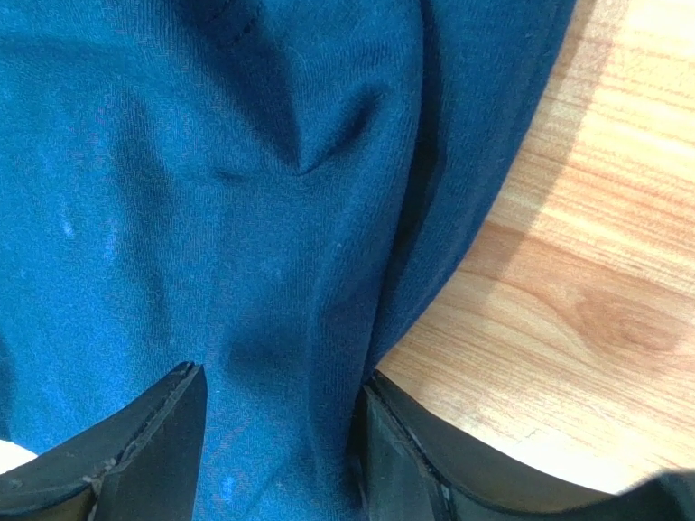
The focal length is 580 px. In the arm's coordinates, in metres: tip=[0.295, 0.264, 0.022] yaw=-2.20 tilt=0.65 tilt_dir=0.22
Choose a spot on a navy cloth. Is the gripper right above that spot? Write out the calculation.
Navy cloth: pixel (203, 161)
Going straight down, the gripper lands at: (280, 377)
Offset right in the picture ≈ -0.021 m
Offset up in the picture ≈ 0.053 m
Picture right, in the arm's axes = (cos(yaw), sin(yaw)) = (cos(-2.20), sin(-2.20)) = (-0.589, -0.808)
Picture up, in the arm's axes = (-sin(yaw), cos(yaw)) = (0.808, -0.589)
Move = offset right × picture right + offset up × picture up = -0.021 × (-0.589, -0.808) + 0.053 × (0.808, -0.589) = (0.055, -0.014) m
Goal = tip + move = (0.295, 0.264) + (0.055, -0.014) = (0.350, 0.250) m
Length of the move = √(0.055² + (-0.014)²) = 0.057 m
Lined up (within 0.02 m)? 0.057 ≥ 0.02, so no
